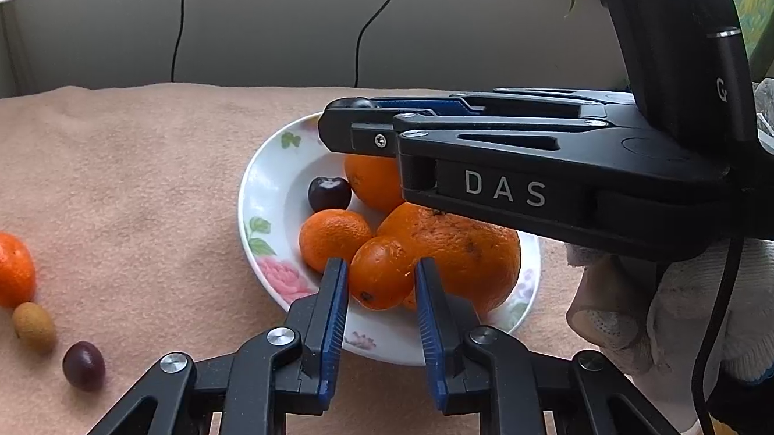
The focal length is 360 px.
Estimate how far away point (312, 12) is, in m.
0.392
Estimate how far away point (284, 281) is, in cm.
15.2
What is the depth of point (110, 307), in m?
0.134
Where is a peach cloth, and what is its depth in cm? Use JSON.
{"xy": [119, 186], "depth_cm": 18.3}
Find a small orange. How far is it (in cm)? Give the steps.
Position in the image: (329, 234)
Endpoints: (300, 247), (369, 227)
Size in pixels = √((369 − 300)² + (247 − 227)²) = 72 px
Actual size ≈ 3.6 cm
Depth = focal length × actual size ÷ size in pixels = 360 × 3.6 ÷ 72 = 18.0 cm
